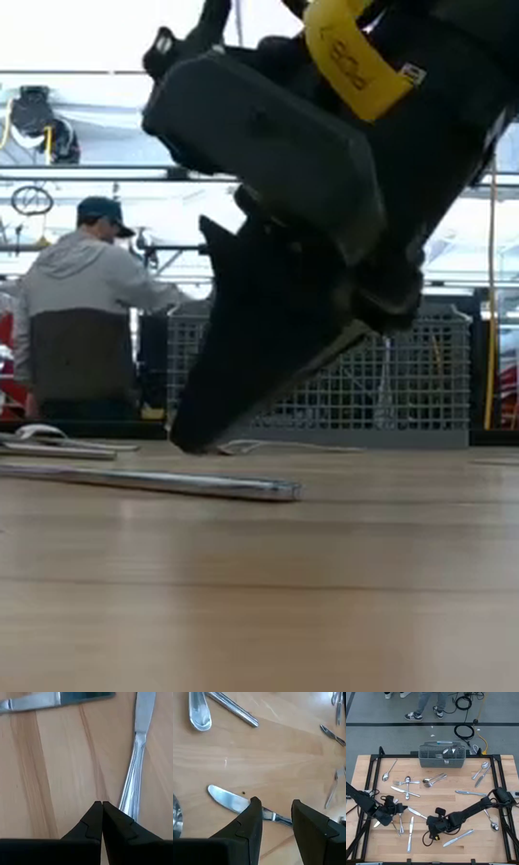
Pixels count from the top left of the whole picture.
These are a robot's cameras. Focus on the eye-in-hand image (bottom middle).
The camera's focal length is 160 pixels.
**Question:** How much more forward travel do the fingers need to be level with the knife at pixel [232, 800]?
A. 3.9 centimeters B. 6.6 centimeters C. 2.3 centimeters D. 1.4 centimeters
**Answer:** B

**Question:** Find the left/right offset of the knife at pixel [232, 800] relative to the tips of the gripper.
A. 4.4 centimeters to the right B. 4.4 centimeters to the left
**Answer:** B

